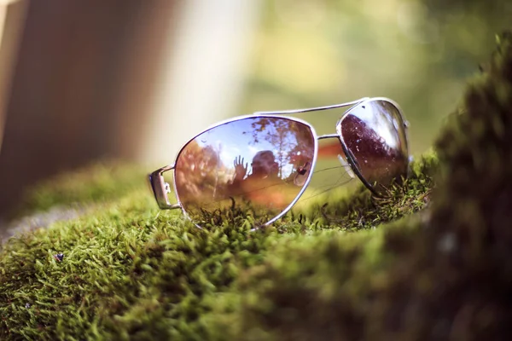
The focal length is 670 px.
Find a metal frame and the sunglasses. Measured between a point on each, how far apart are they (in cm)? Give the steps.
Metal frame: at (166, 189), depth: about 30.3 cm
Sunglasses: at (280, 161), depth: about 28.9 cm
Offset in the image plane: about 5.2 cm
Depth offset = 30.3 - 28.9 = 1.4 cm
Total distance = sqrt(offset in the image plane^2 + depth offset^2) = sqrt(5.2^2 + 1.4^2) = 5.4 cm
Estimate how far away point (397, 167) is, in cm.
29.9
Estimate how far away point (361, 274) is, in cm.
21.0
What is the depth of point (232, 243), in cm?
25.0
